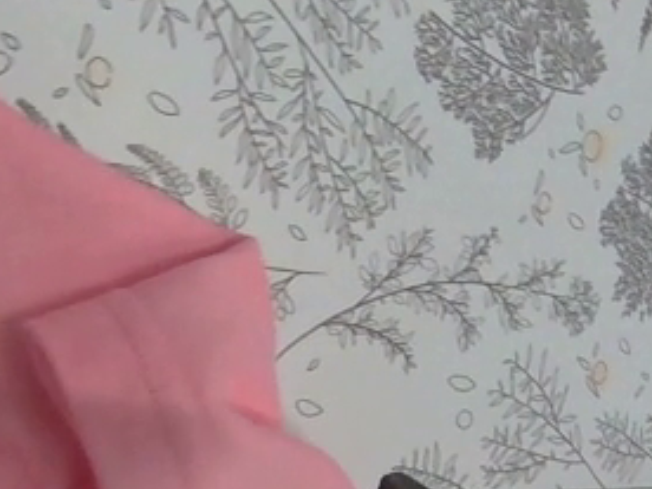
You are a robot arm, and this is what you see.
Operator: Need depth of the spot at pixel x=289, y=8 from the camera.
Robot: 8.8 inches or so.
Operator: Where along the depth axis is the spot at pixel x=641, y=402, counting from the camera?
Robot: It's 13.0 inches away.
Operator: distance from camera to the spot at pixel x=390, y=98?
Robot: Depth: 9.7 inches.
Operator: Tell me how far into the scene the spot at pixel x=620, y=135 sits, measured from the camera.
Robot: Its depth is about 12.1 inches.
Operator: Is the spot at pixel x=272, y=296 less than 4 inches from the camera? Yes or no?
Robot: no
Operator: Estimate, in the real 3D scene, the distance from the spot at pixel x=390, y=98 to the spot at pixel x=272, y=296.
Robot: ~2.3 inches
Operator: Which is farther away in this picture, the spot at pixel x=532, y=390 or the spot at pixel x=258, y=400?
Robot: The spot at pixel x=532, y=390 is more distant.
